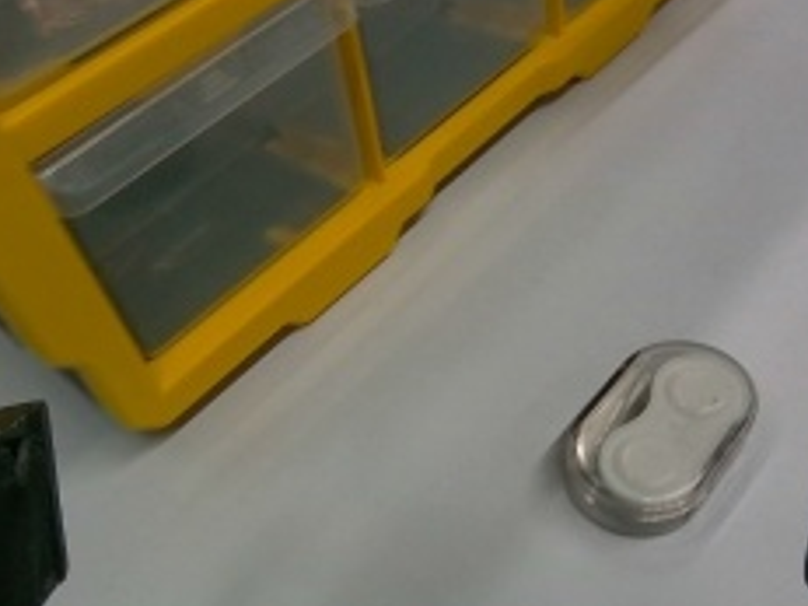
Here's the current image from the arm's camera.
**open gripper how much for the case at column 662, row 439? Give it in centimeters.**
about 3.9 centimeters

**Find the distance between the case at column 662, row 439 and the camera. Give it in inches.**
about 8.3 inches

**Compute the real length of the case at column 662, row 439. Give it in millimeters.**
about 63 millimeters

